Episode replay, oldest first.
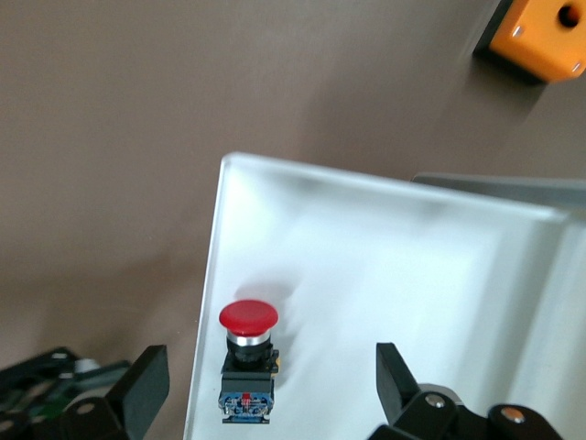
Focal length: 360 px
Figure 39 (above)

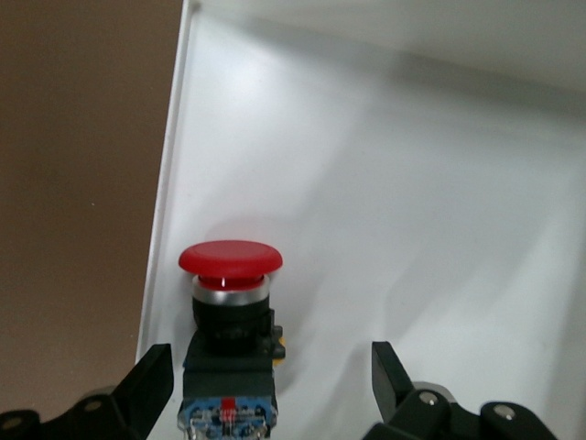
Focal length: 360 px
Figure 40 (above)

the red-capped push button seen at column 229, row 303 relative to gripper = left: 0.012m, up: 0.036m, back: 0.036m
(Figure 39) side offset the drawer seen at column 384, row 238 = right: 0.074m
